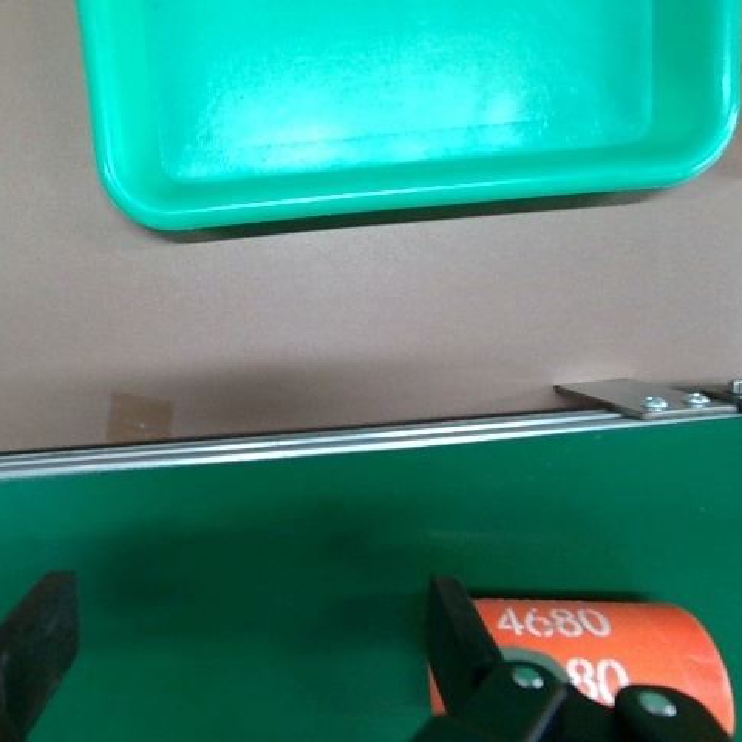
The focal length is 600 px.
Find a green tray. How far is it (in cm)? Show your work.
Location: (309, 203)
Opposite edges: (91, 116), (739, 116)
Apparent size = 739 − 91 = 648 px
Actual size ≈ 25.2 cm
Distance = focal length × actual size / apparent size = 600 × 25.2 / 648 = 23.3 cm
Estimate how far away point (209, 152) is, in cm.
25.8
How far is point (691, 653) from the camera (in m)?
0.179
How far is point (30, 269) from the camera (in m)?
0.268
